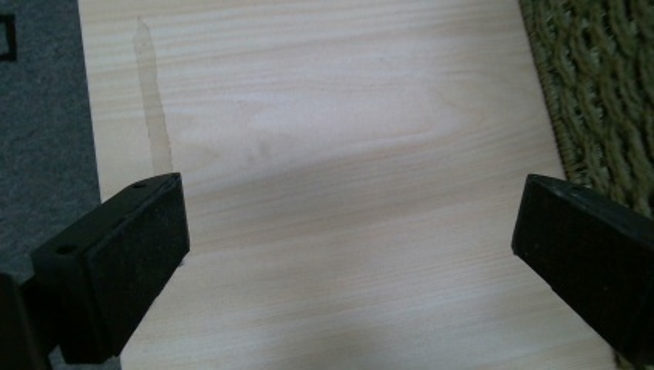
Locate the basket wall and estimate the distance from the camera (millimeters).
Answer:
[610,85], 153 millimeters

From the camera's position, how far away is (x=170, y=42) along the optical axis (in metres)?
0.180

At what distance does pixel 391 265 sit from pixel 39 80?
40.43 inches

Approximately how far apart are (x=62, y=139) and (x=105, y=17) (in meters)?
0.815

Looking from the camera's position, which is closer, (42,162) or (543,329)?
(543,329)

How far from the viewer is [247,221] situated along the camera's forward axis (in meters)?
0.172

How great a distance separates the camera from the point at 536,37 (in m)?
0.189

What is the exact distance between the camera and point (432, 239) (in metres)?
0.178

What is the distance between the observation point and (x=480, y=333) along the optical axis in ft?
0.569

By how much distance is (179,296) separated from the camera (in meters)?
0.165

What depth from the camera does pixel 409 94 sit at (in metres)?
0.186

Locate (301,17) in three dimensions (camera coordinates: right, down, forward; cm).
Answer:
(-1.4, -9.4, 18.7)

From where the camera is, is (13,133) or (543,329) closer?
(543,329)

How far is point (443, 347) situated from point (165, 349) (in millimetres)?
139

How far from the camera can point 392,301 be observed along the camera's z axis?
173mm

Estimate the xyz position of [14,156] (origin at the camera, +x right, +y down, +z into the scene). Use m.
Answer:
(-0.748, -0.069, 0.796)

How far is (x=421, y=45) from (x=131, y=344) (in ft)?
0.715

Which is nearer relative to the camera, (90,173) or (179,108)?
(179,108)
